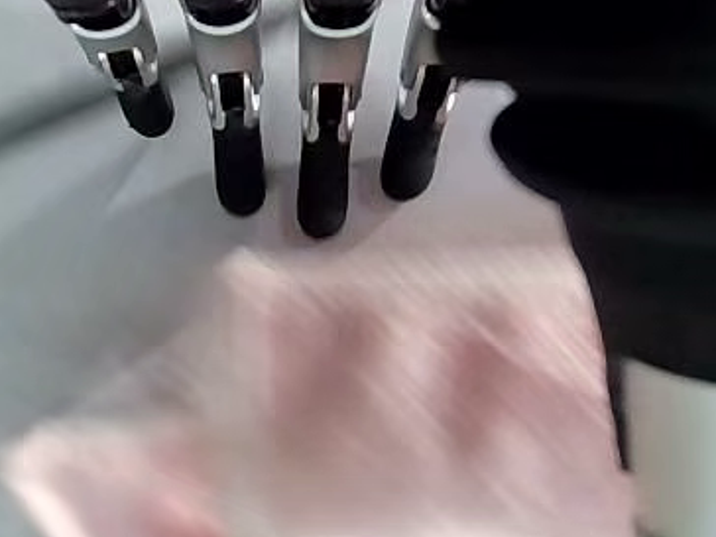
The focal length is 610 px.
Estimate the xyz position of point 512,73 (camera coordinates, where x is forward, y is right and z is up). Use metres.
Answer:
(0.065, 0.016, 0.020)

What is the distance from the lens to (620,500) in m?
0.17

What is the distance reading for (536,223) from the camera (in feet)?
0.58

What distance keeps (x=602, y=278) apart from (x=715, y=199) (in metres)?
0.02

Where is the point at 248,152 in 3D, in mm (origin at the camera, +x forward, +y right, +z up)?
(161, -30, 31)

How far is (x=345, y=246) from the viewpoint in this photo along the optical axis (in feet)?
0.58

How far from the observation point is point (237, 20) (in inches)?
4.58

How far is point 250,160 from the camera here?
16.3cm

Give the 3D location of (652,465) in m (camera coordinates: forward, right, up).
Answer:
(0.088, 0.038, -0.025)

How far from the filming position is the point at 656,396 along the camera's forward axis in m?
0.08

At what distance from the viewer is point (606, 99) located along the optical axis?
62 millimetres

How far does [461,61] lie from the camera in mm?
68

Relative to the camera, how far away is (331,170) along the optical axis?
0.16m
